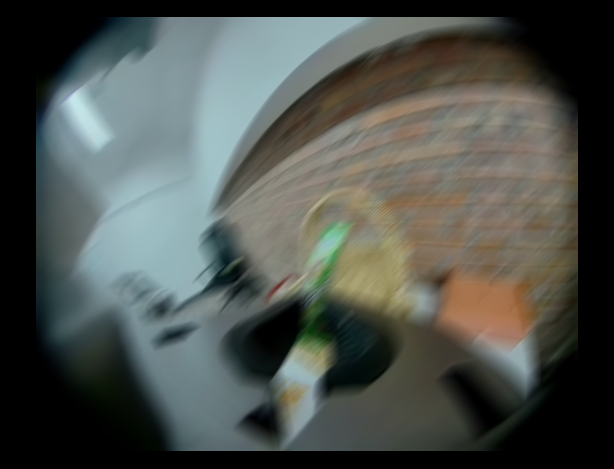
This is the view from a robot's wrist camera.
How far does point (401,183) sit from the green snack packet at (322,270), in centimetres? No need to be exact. 32 cm.
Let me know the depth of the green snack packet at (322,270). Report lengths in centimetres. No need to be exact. 11 cm.
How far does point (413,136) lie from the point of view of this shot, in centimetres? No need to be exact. 21 cm.
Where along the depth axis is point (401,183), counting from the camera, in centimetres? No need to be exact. 28 cm.
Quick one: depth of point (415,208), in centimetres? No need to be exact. 28 cm.
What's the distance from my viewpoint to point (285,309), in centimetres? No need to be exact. 8 cm.
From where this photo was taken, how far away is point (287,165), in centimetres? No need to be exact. 52 cm.
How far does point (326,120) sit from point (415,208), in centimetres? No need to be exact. 37 cm.
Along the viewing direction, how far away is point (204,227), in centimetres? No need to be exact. 202 cm.
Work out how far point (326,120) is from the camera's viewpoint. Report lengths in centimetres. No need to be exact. 33 cm.
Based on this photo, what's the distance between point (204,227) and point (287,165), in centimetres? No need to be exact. 248 cm.
